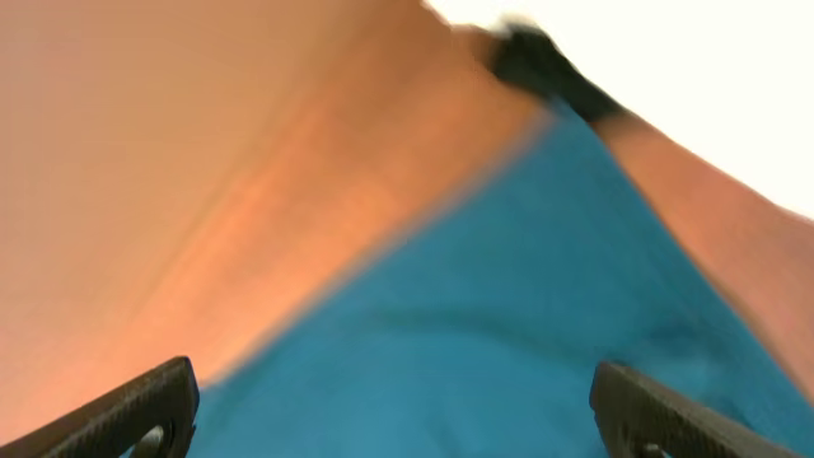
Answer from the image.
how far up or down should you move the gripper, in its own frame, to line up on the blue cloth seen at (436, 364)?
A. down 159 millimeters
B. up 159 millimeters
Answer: A
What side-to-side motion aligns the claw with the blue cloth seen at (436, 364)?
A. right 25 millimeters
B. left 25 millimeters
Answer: A
